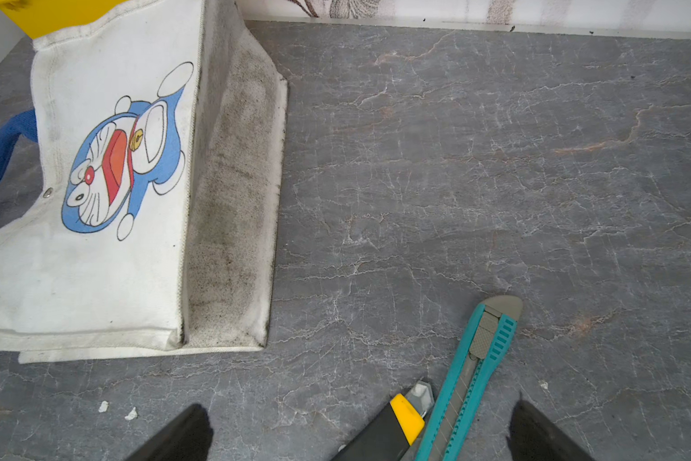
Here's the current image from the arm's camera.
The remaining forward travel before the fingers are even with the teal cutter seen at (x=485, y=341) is 4.9 inches.
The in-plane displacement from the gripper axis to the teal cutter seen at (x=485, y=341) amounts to 4.1 inches right and 3.2 inches down.
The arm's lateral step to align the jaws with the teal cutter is 4.1 inches right.
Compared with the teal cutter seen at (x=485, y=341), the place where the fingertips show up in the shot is lower.
